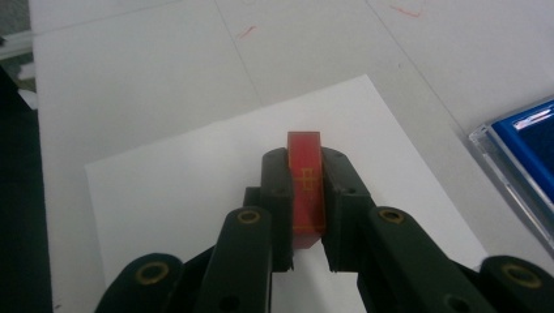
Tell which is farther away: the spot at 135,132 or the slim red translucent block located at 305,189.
The spot at 135,132 is more distant.
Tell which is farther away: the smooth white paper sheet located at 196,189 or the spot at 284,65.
The spot at 284,65 is more distant.
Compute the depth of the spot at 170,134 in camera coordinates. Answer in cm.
14.0 centimeters or so.
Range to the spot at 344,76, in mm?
Its depth is about 158 millimeters.
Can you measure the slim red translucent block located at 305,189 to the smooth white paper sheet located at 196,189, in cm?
About 6.0 centimeters apart.
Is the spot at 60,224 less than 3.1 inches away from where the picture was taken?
No
